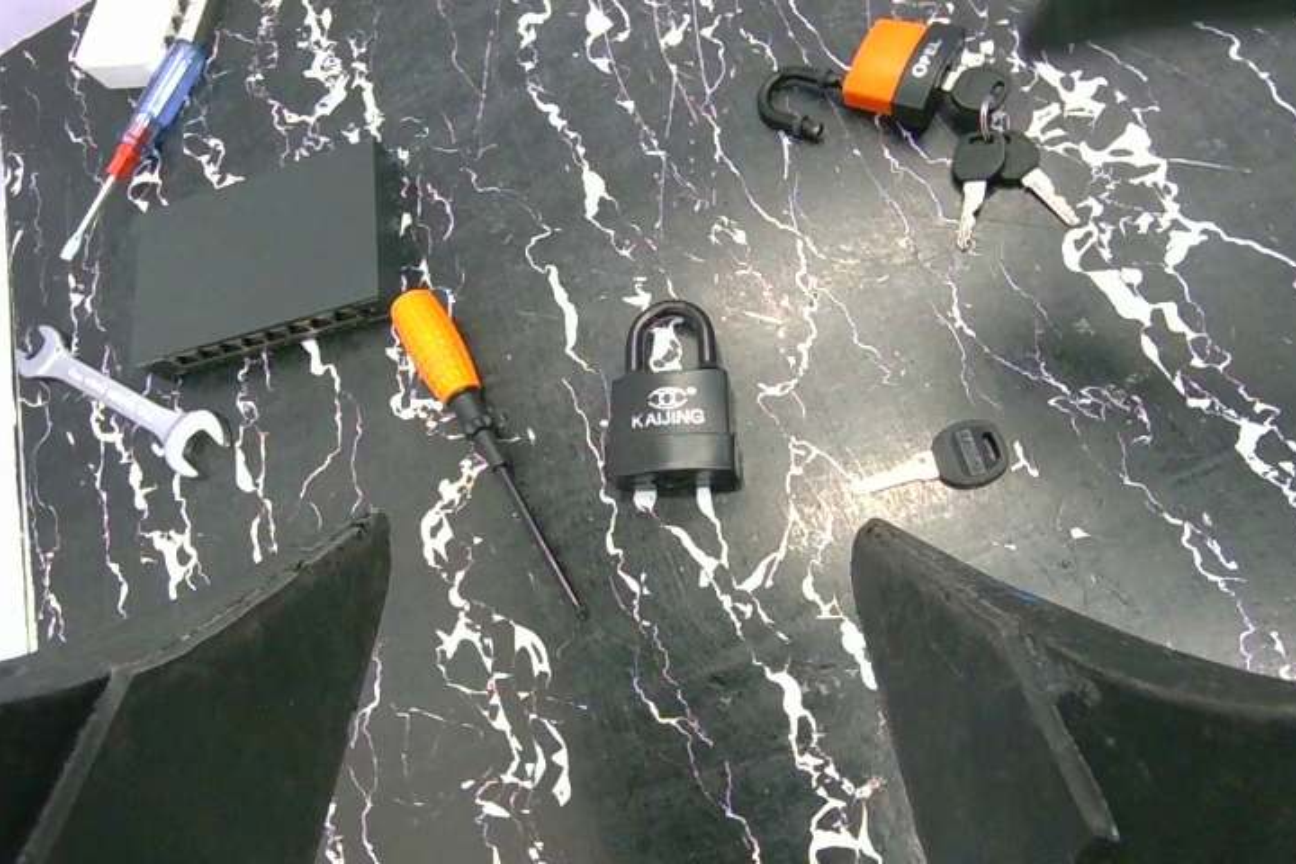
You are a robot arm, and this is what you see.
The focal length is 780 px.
<question>To slide the small blue screwdriver seen at x=152, y=117 toward the dark padlock seen at x=670, y=418, which way do I push it, right or left, from the camera's view?</question>
<answer>right</answer>
<question>An arrow in the image starts at the small blue screwdriver seen at x=152, y=117 and ends at the dark padlock seen at x=670, y=418. Ignoring vertical movement, which way does it point, left or right?</question>
<answer>right</answer>
<question>To tow the orange-and-black lock seen at x=890, y=69 over to the wrench seen at x=116, y=387, which way should the robot drag it, right or left?</question>
<answer>left</answer>
<question>Suppose the orange-and-black lock seen at x=890, y=69 is centered in the frame; which way should the camera turn to center the orange-handled screwdriver seen at x=449, y=369 instead, right or left?</question>
<answer>left</answer>
<question>Suppose the wrench seen at x=116, y=387 gets flicked horizontally so it leaves the picture as soon as possible. Does it go left or right?</question>
<answer>left</answer>
